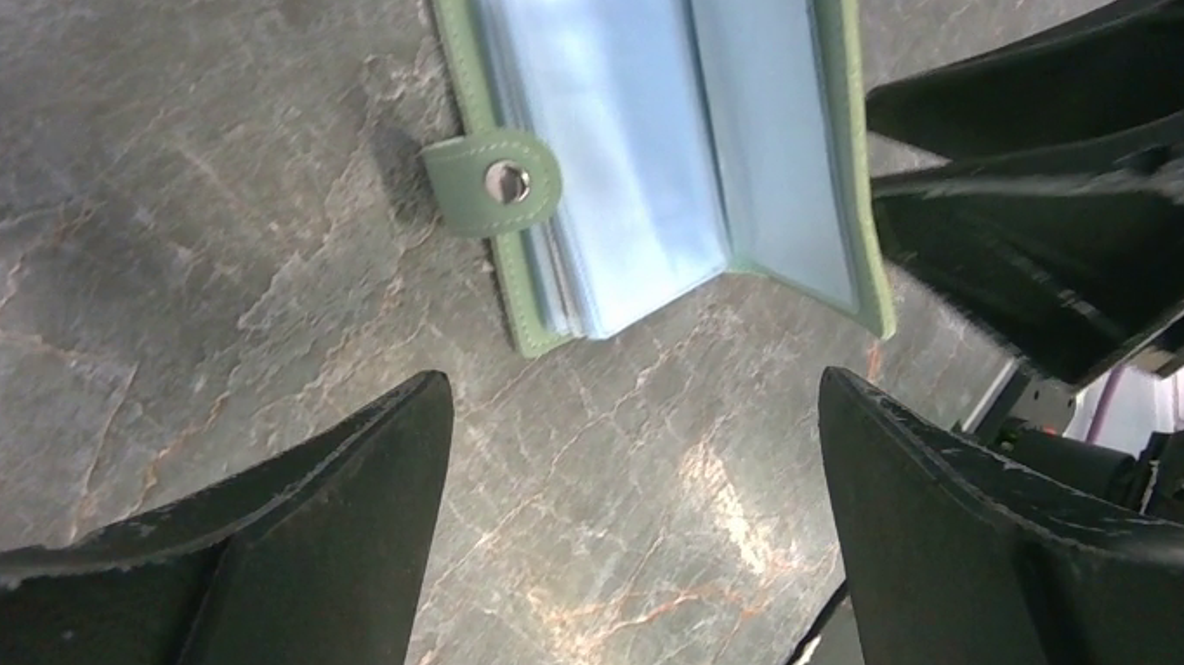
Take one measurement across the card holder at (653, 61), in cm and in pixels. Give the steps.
Actual size ≈ 10.2 cm
Edge pixels: (428, 168), (859, 117)
Apparent size = √((859 − 428)² + (168 − 117)²) = 434 px
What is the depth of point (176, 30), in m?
0.148
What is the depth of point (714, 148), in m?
0.229
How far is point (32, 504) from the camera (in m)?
0.142
